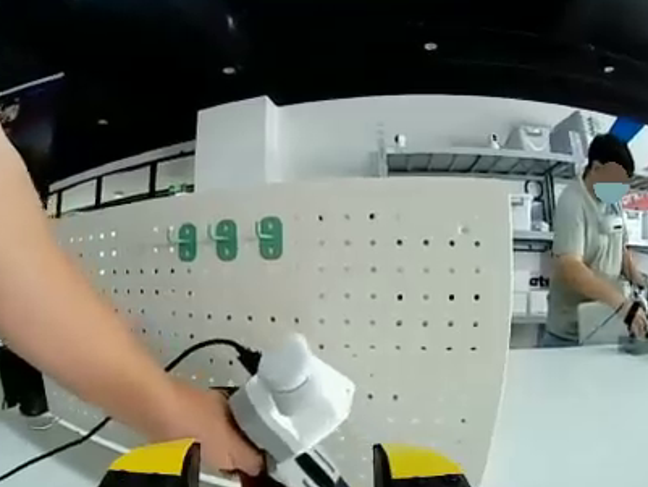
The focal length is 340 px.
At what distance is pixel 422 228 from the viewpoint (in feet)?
1.059

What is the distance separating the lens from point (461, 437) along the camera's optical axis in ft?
0.982

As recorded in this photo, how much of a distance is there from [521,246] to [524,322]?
629 mm

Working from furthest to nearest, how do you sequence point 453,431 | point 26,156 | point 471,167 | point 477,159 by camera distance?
point 471,167, point 477,159, point 26,156, point 453,431

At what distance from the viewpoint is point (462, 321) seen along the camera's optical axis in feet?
1.015

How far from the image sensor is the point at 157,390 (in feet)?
0.612

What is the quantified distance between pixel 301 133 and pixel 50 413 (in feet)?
9.544

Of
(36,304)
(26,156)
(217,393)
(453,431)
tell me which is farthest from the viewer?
(26,156)

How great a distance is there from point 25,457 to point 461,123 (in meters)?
3.236

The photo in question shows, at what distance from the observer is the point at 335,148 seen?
293.3cm

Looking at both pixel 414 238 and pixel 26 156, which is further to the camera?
pixel 26 156

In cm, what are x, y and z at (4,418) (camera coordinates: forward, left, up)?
(37.0, 60.7, -32.0)

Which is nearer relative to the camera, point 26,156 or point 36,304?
point 36,304

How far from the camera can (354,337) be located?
1.081 ft

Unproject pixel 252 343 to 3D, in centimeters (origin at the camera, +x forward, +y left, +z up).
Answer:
(35.1, 7.5, -10.7)

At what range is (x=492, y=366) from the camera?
0.300m

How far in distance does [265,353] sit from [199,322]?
0.584 feet

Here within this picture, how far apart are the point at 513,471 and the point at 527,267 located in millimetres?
2593

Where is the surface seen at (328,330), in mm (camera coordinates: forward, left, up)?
(335, -6, -87)

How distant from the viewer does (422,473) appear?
7.5 cm

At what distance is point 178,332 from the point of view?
1.216ft

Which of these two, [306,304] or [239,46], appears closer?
[306,304]

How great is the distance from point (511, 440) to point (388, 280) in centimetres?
40.3
